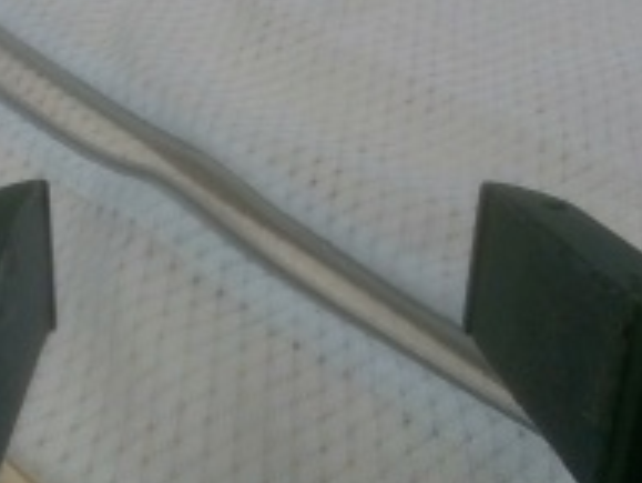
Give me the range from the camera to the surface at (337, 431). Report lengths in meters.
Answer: 0.171
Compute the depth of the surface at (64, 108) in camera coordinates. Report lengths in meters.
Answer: 0.221
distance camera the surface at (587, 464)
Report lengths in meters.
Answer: 0.084
